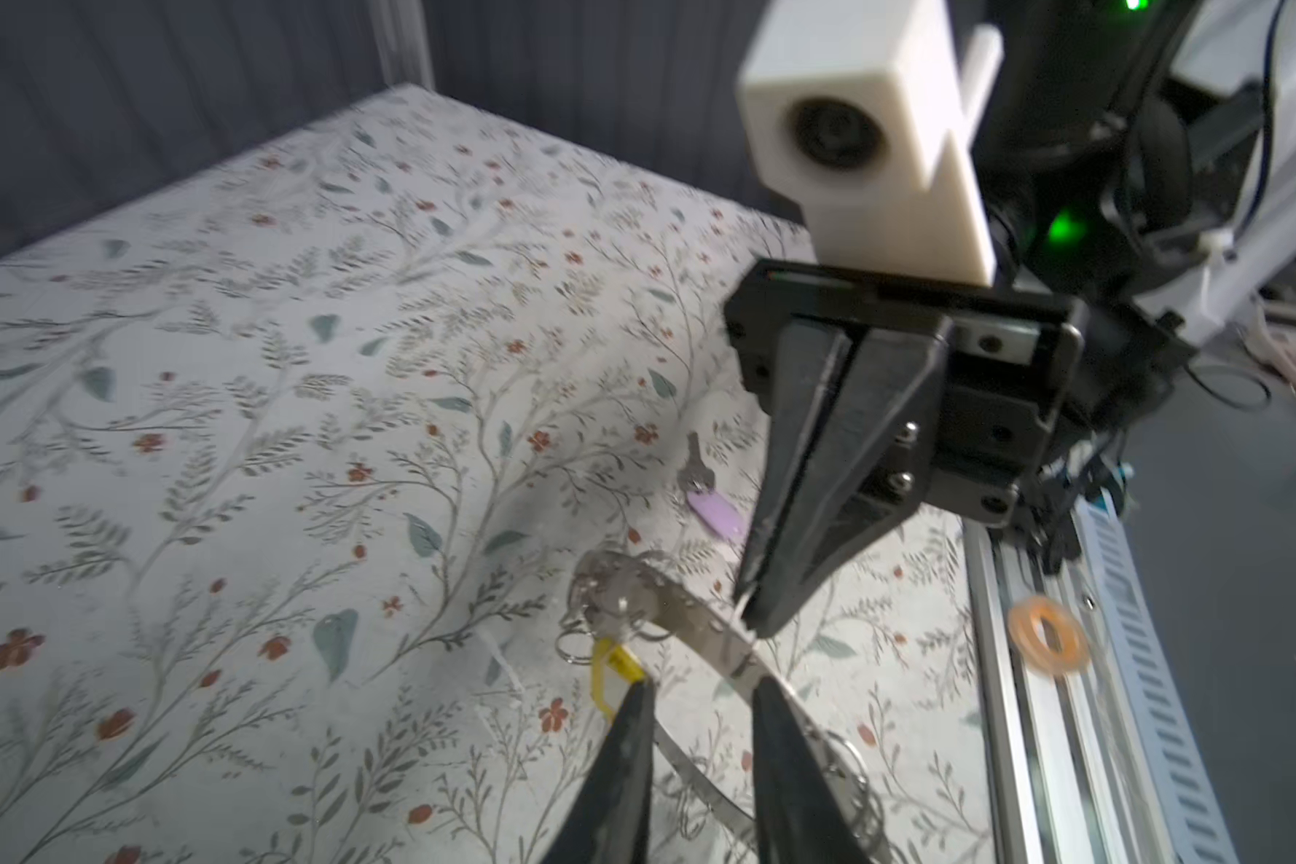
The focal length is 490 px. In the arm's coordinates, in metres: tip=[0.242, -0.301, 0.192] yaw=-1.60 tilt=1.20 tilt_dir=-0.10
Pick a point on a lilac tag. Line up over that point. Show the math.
Lilac tag: pixel (711, 504)
Going straight down, the gripper lands at: (627, 820)
Gap right in the image ≈ 0.042 m
Gap up in the image ≈ 0.162 m
Image right, in the arm's axes = (cos(yaw), sin(yaw)) = (cos(-1.60), sin(-1.60)) = (-0.029, -1.000)
Image up, in the arm's axes = (-sin(yaw), cos(yaw)) = (1.000, -0.029)
Move = gap right × image right + gap up × image up = 0.042 × (-0.029, -1.000) + 0.162 × (1.000, -0.029) = (0.161, -0.047) m
New position = tip + move = (0.242, -0.301) + (0.161, -0.047) = (0.403, -0.348) m
Length of the move = √(0.161² + (-0.047)²) = 0.168 m
Lined up to begin with (within 0.02 m)? 0.168 ≥ 0.02, so no
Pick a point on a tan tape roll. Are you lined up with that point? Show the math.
Tan tape roll: pixel (1037, 613)
Going straight down, the gripper lands at: (627, 820)
Gap right in the image ≈ 0.269 m
Gap up in the image ≈ 0.107 m
Image right, in the arm's axes = (cos(yaw), sin(yaw)) = (cos(-1.60), sin(-1.60)) = (-0.029, -1.000)
Image up, in the arm's axes = (-sin(yaw), cos(yaw)) = (1.000, -0.029)
Move = gap right × image right + gap up × image up = 0.269 × (-0.029, -1.000) + 0.107 × (1.000, -0.029) = (0.099, -0.272) m
New position = tip + move = (0.242, -0.301) + (0.099, -0.272) = (0.341, -0.573) m
Length of the move = √(0.099² + (-0.272)²) = 0.289 m
Lined up (within 0.02 m)? 0.289 ≥ 0.02, so no
